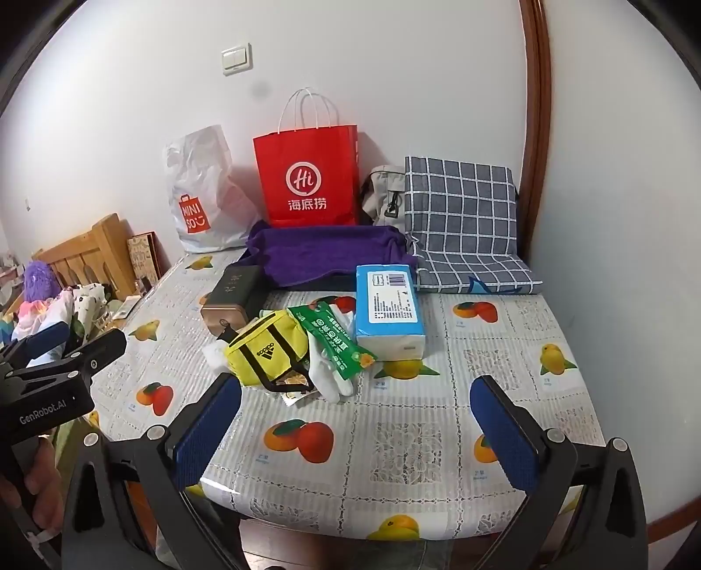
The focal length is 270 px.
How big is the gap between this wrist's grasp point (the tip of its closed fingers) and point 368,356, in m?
0.193

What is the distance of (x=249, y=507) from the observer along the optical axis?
0.704 ft

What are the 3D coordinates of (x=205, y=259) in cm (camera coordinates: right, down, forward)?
(-39.0, -10.1, 62.2)

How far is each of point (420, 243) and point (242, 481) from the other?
53.0 cm

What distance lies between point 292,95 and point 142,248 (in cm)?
78.1

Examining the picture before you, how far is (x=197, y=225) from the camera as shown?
1.868 ft

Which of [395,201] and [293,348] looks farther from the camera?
[395,201]

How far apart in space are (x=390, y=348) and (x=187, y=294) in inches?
17.71

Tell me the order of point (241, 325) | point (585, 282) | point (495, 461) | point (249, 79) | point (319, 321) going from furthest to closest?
point (249, 79), point (585, 282), point (241, 325), point (319, 321), point (495, 461)

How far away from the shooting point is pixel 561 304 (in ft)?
1.766

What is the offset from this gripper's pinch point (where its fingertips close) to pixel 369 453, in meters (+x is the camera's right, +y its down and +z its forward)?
(0.014, 0.136, 0.136)

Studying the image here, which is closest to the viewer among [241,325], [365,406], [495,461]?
[495,461]

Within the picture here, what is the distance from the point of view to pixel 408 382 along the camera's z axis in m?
0.337

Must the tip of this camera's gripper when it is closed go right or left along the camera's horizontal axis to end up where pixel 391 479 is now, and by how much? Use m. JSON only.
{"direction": "right", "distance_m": 0.036}

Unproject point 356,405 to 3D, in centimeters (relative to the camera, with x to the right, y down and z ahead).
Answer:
(0.1, 13.2, 31.6)

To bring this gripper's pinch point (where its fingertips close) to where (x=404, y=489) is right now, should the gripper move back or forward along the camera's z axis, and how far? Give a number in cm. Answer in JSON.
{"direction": "forward", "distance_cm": 10.0}

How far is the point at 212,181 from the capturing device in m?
0.512

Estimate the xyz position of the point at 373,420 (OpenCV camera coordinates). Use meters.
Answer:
(0.021, 0.145, 0.300)

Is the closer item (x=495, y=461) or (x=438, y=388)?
(x=495, y=461)

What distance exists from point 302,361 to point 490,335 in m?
0.288

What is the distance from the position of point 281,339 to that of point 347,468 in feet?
0.586

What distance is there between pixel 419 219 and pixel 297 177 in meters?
0.296

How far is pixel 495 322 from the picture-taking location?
16.18 inches

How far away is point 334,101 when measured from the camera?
0.555 metres

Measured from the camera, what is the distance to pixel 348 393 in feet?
1.045

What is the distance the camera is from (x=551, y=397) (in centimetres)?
28.9

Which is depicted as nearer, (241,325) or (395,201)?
(241,325)
